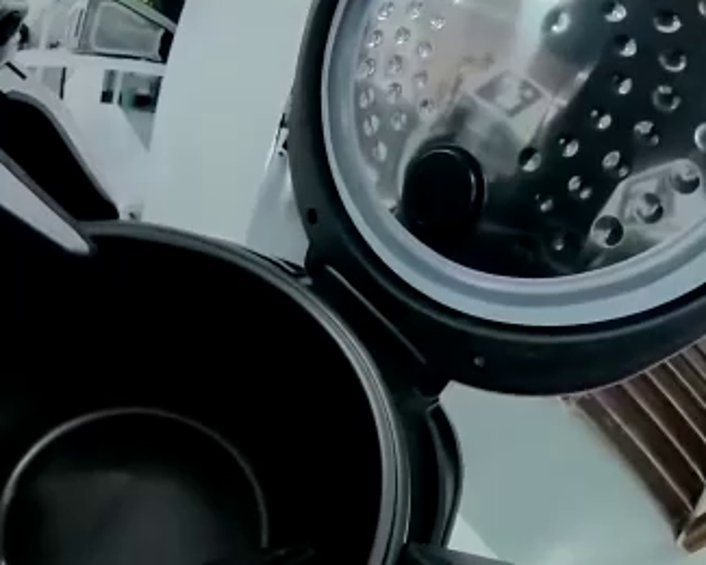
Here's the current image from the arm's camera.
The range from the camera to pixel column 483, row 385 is 5 in.
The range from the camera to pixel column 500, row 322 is 5 in.
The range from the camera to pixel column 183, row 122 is 28 in.
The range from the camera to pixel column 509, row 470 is 48 in.
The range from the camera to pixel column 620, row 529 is 42 in.
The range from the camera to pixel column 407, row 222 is 7 in.
